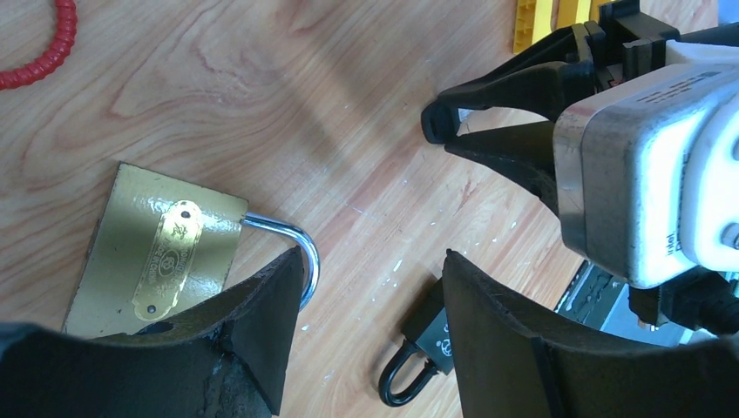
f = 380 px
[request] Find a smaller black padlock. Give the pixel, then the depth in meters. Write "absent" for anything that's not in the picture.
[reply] 427,330, 0.243 m
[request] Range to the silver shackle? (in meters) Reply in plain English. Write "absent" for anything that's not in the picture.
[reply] About 0.187 m.
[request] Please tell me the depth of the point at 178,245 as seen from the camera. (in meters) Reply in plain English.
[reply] Estimated at 0.150 m.
